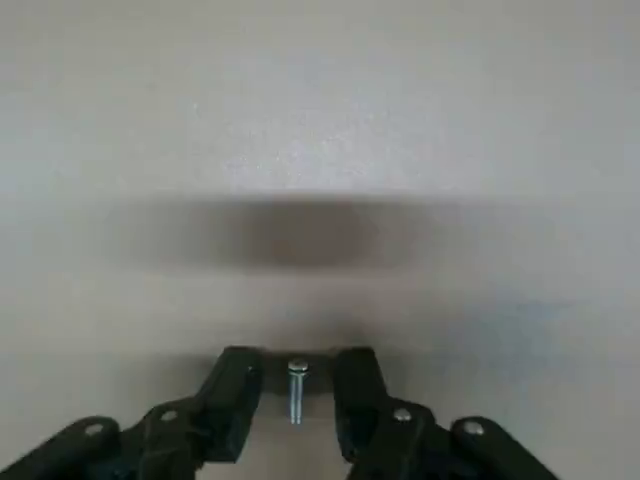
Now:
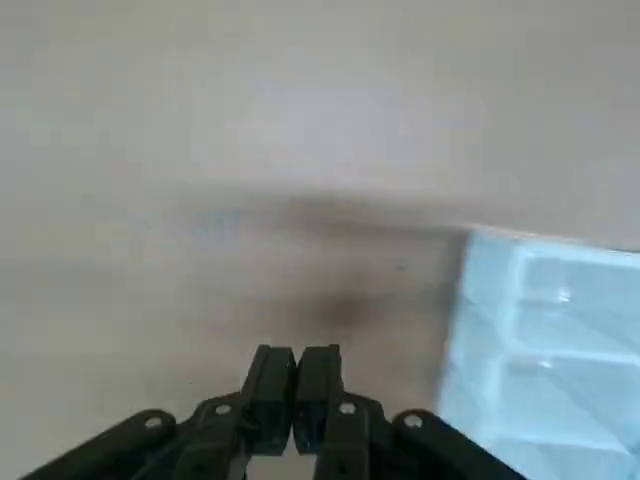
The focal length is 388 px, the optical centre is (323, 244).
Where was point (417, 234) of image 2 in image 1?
out of view
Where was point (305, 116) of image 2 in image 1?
out of view
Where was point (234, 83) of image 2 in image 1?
[560, 73]
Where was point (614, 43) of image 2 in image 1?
out of view
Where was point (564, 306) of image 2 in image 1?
out of view
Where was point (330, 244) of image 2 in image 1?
out of view
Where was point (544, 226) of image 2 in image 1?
out of view
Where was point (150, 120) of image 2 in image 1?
[397, 157]
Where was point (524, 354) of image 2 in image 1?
out of view
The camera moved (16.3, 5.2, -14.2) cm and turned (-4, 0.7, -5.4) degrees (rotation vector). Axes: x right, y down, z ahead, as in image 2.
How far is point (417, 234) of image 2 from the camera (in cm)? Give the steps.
In image 1: out of view, so can't triangulate
Estimated depth ~ 30.5 cm
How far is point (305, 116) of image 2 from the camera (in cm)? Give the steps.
In image 1: out of view, so can't triangulate
Estimated depth ~ 29.1 cm
